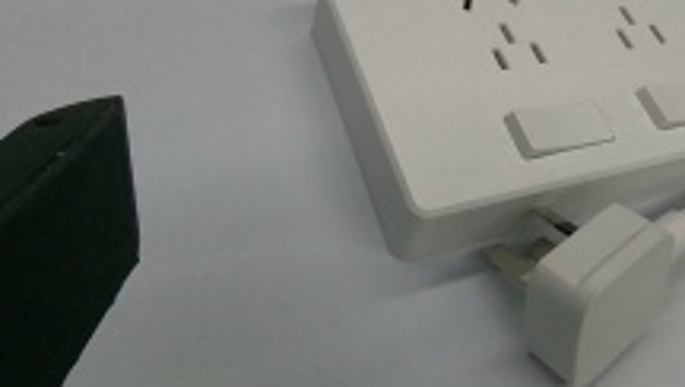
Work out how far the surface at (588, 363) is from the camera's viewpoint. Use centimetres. 16.5 centimetres
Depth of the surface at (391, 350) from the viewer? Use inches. 7.0 inches
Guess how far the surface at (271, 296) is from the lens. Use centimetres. 18.0 centimetres
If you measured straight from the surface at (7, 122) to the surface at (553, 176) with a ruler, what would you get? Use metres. 0.150 metres
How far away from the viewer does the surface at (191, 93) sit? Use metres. 0.208 metres
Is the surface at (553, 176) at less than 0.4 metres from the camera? yes
